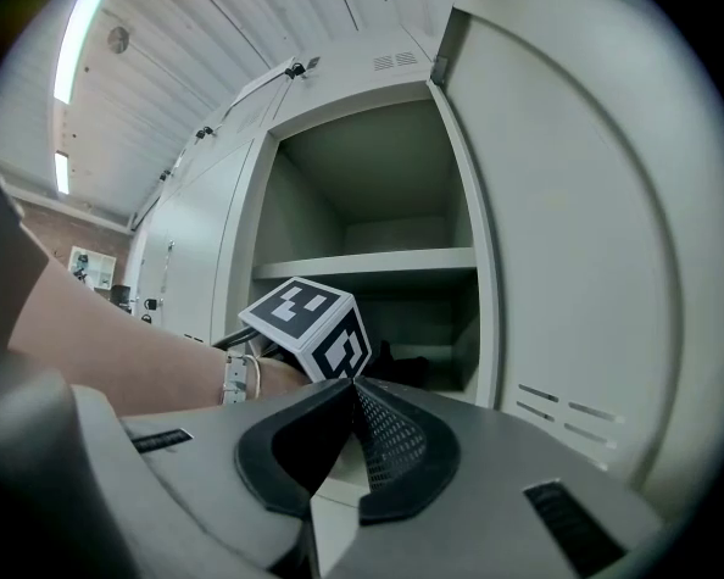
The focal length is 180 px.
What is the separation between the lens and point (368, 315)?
538 millimetres

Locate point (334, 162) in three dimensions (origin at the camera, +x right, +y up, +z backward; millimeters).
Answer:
(-52, 246, -310)

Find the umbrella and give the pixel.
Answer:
[408, 371]

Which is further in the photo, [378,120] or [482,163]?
[378,120]

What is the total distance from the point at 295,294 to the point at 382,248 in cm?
44.8

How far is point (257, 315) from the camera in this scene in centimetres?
12.0

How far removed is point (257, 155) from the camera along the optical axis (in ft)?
0.660

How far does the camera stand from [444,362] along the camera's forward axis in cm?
45.7

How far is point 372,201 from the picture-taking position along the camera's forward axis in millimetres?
457

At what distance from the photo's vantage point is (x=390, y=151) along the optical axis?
0.924 ft

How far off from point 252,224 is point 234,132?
277mm

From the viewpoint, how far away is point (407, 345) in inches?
19.42

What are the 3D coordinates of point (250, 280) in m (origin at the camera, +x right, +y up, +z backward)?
(-0.136, 0.010, -0.203)

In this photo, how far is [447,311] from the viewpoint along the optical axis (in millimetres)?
474

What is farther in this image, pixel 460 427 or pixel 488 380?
pixel 488 380

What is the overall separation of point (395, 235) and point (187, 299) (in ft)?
1.721

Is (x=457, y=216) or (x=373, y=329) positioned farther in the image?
(x=373, y=329)

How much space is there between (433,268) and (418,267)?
0.046ft
